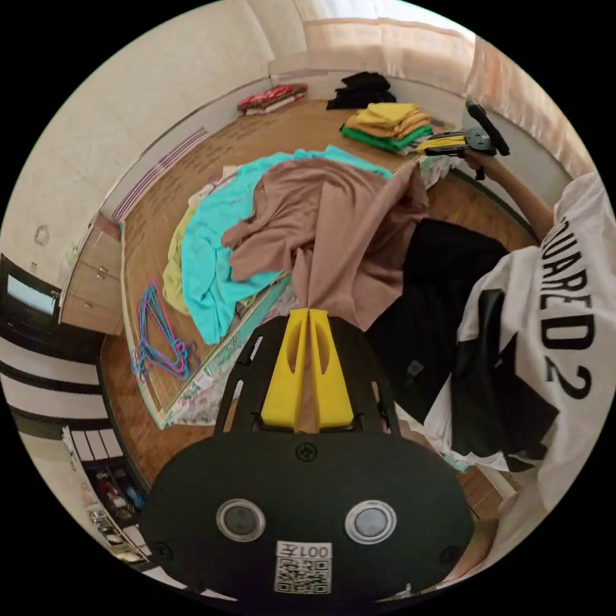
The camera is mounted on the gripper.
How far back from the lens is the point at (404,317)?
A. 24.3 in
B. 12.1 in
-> B.
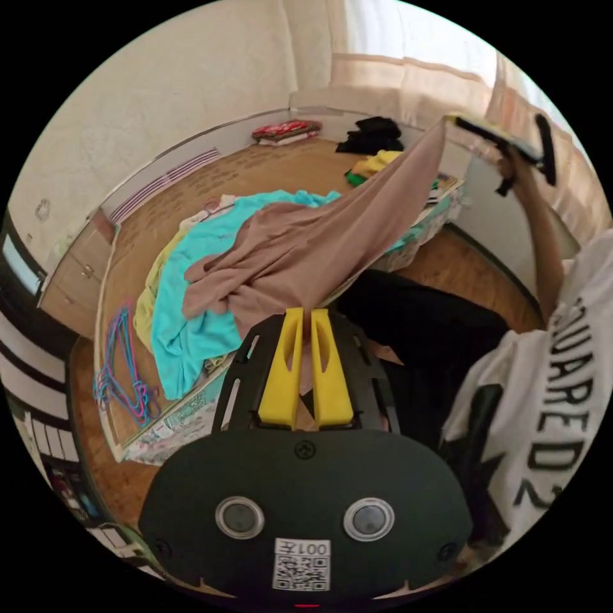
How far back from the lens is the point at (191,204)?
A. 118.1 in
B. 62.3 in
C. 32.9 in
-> C.
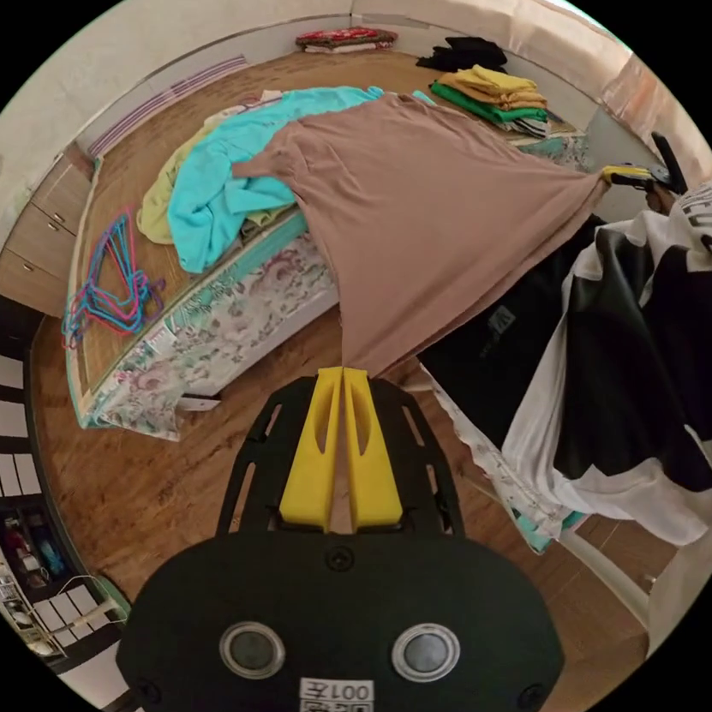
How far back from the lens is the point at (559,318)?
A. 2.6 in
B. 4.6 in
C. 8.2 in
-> C.
